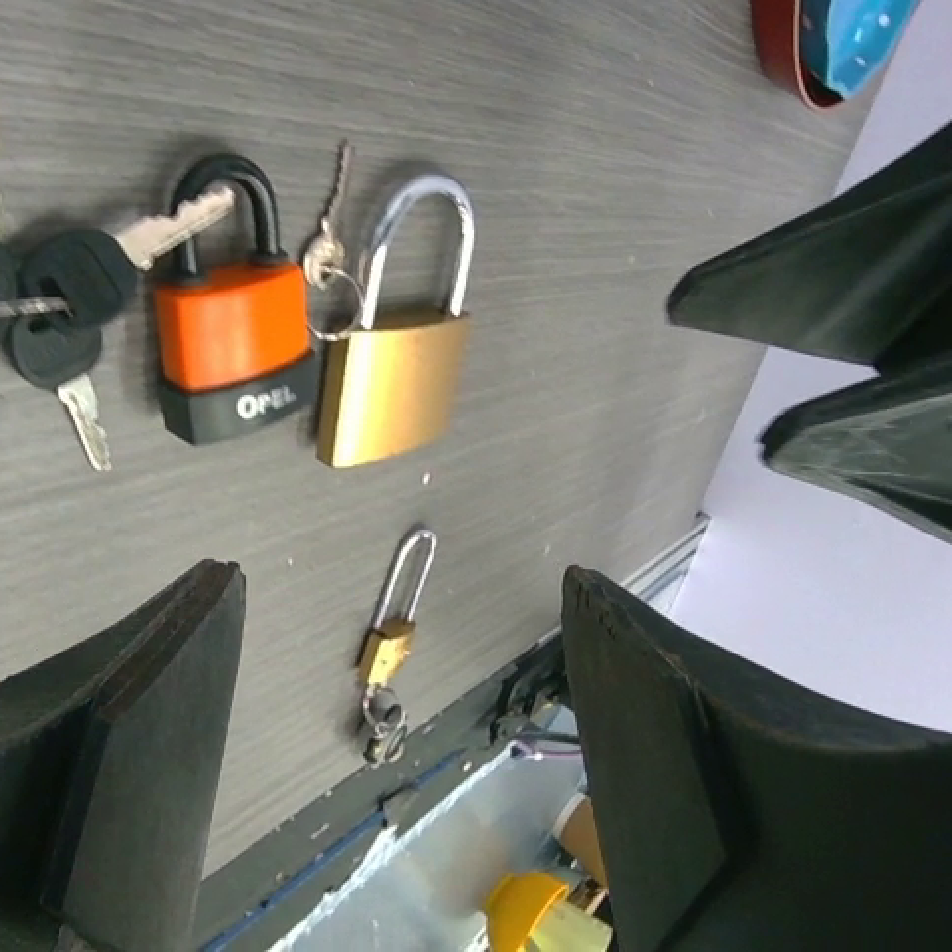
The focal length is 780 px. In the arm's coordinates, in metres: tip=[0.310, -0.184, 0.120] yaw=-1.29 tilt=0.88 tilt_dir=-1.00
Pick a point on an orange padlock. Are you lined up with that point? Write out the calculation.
Orange padlock: at (229, 348)
Where the gripper would land if lowered vertically: (100, 388)
Gap right in the image ≈ 0.027 m
Gap up in the image ≈ 0.008 m
Image right, in the arm's axes = (cos(yaw), sin(yaw)) = (cos(-1.29), sin(-1.29)) = (0.277, -0.961)
Image up, in the arm's axes = (-sin(yaw), cos(yaw)) = (0.961, 0.277)
Move = gap right × image right + gap up × image up = 0.027 × (0.277, -0.961) + 0.008 × (0.961, 0.277) = (0.015, -0.024) m
Target = tip + move = (0.310, -0.184) + (0.015, -0.024) = (0.325, -0.208) m
Distance to move = √(0.015² + (-0.024)²) = 0.028 m
Lined up (within 0.02 m)? 0.028 ≥ 0.02, so no
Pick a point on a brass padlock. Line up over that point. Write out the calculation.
Brass padlock: at (389, 387)
Where the gripper would land if lowered vertically: (100, 388)
Gap right in the image ≈ 0.093 m
Gap up in the image ≈ -0.036 m
Image right, in the arm's axes = (cos(yaw), sin(yaw)) = (cos(-1.29), sin(-1.29)) = (0.277, -0.961)
Image up, in the arm's axes = (-sin(yaw), cos(yaw)) = (0.961, 0.277)
Move = gap right × image right + gap up × image up = 0.093 × (0.277, -0.961) + (-0.036) × (0.961, 0.277) = (-0.009, -0.099) m
Target = tip + move = (0.310, -0.184) + (-0.009, -0.099) = (0.301, -0.283) m
Distance to move = √((-0.009)² + (-0.099)²) = 0.099 m
Lined up before moving (within 0.02 m)? 0.099 ≥ 0.02, so no
